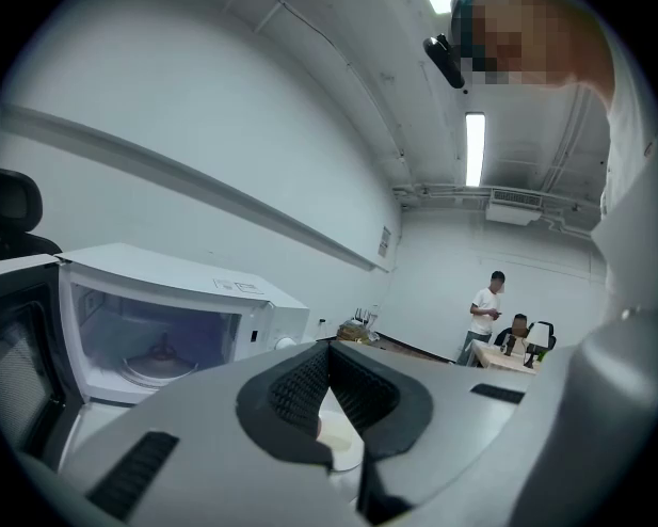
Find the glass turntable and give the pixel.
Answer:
(161, 365)

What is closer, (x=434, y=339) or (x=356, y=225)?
(x=356, y=225)

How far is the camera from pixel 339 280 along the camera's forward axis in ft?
7.690

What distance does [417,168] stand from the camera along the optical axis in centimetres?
241.1

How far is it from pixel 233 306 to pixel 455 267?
3.604 metres

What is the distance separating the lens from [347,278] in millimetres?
2478

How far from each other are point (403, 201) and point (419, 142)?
1.424 meters

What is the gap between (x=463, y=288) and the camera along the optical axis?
2546mm

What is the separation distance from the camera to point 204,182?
0.936m

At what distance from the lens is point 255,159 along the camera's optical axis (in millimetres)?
1049

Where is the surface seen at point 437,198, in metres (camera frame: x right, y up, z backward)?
(2.370, 1.407, -3.002)

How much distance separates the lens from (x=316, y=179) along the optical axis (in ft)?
4.994

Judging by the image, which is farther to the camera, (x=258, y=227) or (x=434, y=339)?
(x=434, y=339)

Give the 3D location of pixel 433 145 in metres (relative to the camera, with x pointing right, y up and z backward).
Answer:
(1.566, 1.762, -1.850)

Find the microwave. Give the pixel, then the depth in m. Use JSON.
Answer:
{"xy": [197, 294], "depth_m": 0.194}

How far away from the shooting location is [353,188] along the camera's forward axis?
78.43 inches

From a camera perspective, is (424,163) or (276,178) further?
(424,163)

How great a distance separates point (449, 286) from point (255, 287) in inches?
136.29

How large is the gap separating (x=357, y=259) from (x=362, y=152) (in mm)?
1644
